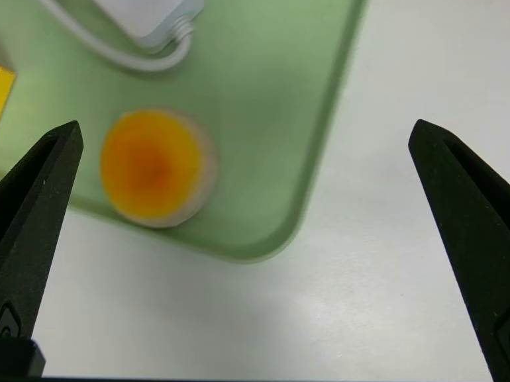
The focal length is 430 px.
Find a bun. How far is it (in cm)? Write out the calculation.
Location: (153, 166)
Endpoints: (159, 109), (159, 228)
Size in the image = 228 − 109 = 119 px
Physical size ≈ 6.2 cm
Distance from the camera = focal length × physical size ÷ size in the image = 430 × 6.2 ÷ 119 = 22.4 cm
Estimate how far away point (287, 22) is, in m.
0.250
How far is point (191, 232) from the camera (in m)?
0.249
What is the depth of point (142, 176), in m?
0.219
